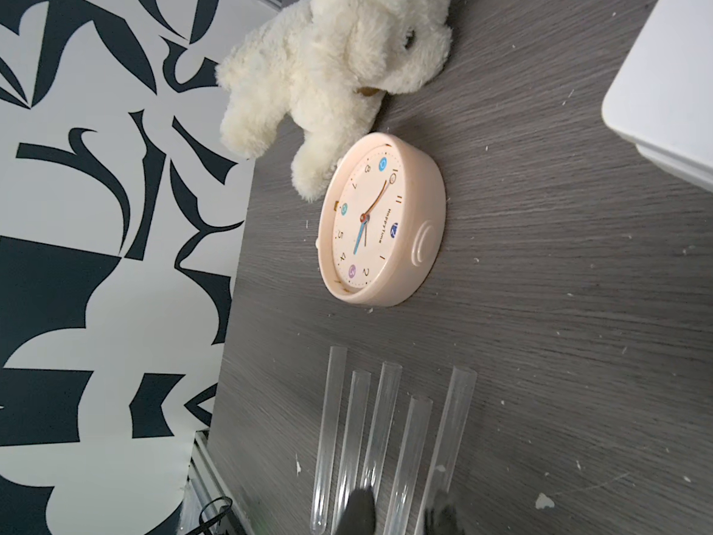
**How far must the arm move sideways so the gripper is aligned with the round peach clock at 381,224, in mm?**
Left: 27 millimetres.

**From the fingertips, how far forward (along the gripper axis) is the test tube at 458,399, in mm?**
132 millimetres.

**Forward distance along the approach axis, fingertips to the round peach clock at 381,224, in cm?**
21.6 centimetres.

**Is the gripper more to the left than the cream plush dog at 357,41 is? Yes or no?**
No.

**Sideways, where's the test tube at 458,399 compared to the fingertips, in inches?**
Right: 1.0 inches.

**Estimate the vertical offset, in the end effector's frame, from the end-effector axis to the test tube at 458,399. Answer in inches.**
Down: 3.5 inches.

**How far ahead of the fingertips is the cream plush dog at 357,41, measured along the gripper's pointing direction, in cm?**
23.4 centimetres.

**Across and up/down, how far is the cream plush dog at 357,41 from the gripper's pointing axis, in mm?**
Left: 40 millimetres, up: 97 millimetres.

